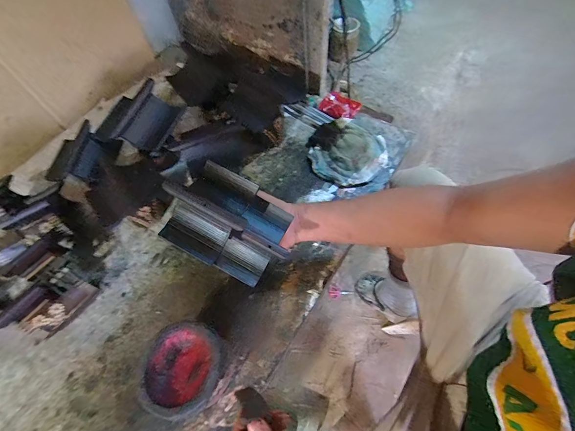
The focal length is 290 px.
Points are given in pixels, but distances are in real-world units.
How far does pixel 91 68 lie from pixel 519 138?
4.690 ft

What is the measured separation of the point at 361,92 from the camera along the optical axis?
101.5 cm

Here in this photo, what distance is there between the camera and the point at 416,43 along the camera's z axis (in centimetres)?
118.3

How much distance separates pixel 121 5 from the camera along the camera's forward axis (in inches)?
27.91

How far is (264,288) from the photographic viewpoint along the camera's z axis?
1.668ft

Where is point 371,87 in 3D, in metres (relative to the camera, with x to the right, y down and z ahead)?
(0.302, -0.457, 1.043)

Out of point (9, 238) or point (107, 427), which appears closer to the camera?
point (107, 427)

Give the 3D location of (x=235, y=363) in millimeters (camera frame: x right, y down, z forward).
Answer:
(-80, 228, 450)

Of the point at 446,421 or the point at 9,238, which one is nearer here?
the point at 446,421

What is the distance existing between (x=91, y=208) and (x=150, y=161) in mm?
149

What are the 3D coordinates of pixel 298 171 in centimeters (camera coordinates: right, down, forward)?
(2.4, -9.4, 62.9)

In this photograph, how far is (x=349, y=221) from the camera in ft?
1.42

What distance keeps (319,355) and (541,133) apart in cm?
118.9

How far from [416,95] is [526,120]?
46.4 centimetres

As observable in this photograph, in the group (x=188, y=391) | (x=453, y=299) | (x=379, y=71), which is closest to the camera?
(x=188, y=391)

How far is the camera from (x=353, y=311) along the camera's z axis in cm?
100.4

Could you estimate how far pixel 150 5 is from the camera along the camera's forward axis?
75.5 cm

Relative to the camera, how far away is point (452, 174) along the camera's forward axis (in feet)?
3.60

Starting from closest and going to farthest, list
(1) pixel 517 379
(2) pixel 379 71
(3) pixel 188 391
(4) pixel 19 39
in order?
(1) pixel 517 379
(3) pixel 188 391
(4) pixel 19 39
(2) pixel 379 71

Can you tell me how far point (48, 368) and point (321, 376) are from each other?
0.71 m

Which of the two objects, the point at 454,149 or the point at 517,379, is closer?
the point at 517,379

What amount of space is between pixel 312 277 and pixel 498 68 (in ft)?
4.24

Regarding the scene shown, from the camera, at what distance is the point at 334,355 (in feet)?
3.08
